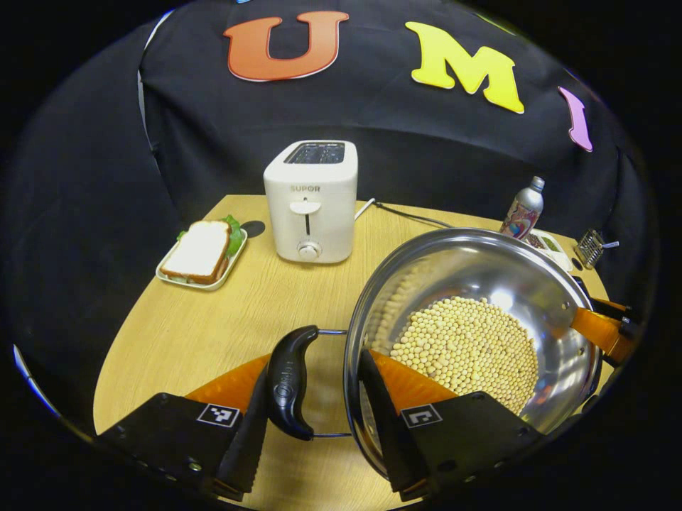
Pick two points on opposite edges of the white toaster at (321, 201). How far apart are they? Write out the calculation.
Real size ≈ 11.3 cm
Endpoints: (268, 201), (355, 201)
Size in pixels = 355 - 268 = 87 px
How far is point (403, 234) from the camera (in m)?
0.412
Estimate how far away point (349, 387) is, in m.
0.109
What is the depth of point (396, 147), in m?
0.479
